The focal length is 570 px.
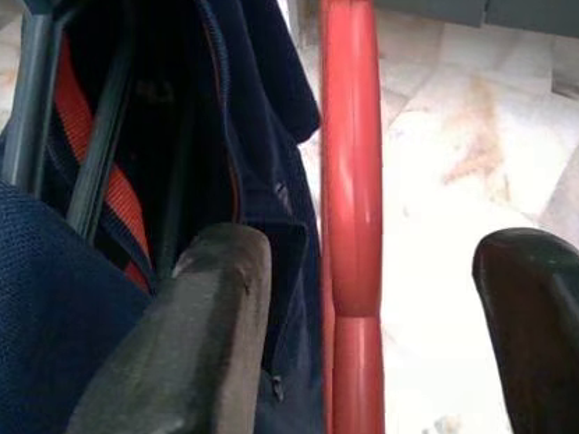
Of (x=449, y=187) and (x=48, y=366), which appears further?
(x=449, y=187)

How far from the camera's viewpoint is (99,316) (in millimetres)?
113

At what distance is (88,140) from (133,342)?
4.51 inches

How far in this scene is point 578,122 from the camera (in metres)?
0.954

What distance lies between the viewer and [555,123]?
3.144 ft

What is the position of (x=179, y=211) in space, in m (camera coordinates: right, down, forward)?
(-0.036, -0.002, 0.194)

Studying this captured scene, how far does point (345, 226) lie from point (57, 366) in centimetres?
5.8

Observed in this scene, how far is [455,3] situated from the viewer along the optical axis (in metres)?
0.794

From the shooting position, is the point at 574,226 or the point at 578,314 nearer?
the point at 578,314

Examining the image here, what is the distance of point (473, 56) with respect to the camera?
1.053m

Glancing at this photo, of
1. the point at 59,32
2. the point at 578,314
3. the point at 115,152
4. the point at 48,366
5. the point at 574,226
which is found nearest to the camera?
the point at 578,314

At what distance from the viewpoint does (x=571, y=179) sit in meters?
0.906

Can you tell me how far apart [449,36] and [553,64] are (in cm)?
20.2

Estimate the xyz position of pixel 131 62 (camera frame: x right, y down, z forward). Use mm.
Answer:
(-46, -46, 171)

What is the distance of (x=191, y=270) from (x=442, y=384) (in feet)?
2.543

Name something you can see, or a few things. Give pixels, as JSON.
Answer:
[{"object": "red hanger", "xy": [350, 226]}]

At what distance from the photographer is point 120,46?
170 millimetres

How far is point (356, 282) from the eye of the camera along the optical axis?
83 millimetres
